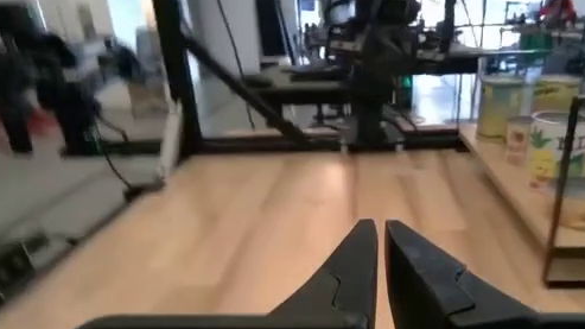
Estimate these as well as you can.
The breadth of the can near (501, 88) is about sixty millimetres.
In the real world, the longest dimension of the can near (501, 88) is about ninety-nine millimetres.
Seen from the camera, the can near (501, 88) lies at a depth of five hundred ninety-six millimetres.
